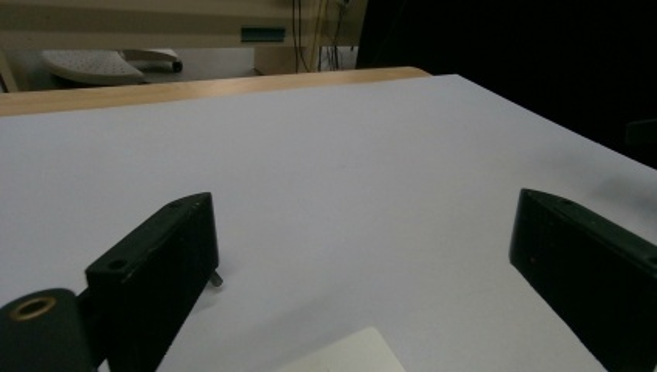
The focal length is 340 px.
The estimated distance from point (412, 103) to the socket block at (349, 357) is 0.42 metres.
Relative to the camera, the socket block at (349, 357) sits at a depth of 0.16 metres.
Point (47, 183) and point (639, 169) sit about 0.66 metres from each other.
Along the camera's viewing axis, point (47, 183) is 0.24 metres out.
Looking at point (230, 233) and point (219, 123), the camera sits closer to point (230, 233).
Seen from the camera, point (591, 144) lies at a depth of 0.50 metres.
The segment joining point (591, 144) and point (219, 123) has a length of 0.53 metres.
